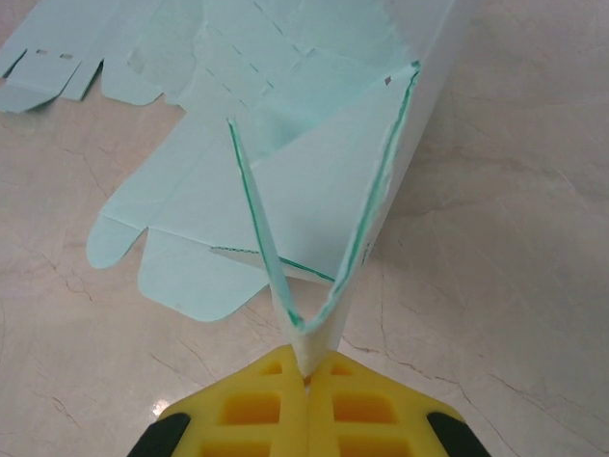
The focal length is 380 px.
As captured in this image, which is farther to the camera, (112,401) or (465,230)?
(112,401)

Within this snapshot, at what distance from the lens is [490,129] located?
0.220m

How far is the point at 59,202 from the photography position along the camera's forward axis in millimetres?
314

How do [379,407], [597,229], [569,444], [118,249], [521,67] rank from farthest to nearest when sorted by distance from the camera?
[118,249], [521,67], [597,229], [569,444], [379,407]

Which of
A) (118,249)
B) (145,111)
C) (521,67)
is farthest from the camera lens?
(145,111)

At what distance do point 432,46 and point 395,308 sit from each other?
0.541 ft

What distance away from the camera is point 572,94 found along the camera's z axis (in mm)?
213

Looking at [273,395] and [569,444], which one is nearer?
[273,395]

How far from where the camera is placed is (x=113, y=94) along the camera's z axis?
0.341 m

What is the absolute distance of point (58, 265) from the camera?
28.8cm

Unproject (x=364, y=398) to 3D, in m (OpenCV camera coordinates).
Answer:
(0.011, 0.032, 0.071)

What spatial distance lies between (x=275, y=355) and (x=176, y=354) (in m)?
0.168

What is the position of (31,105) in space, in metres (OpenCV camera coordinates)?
(-0.272, -0.122, 0.371)

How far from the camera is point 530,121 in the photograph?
0.215m

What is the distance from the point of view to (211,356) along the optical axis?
0.223m

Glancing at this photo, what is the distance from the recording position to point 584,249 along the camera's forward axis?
18.4 cm

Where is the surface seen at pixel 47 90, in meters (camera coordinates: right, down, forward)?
(-0.259, -0.140, 0.376)

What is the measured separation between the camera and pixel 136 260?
0.265 meters

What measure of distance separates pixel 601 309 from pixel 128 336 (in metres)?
0.264

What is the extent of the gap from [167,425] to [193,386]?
0.581 ft

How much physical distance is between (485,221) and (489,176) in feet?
0.088

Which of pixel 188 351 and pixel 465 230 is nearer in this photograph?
pixel 465 230
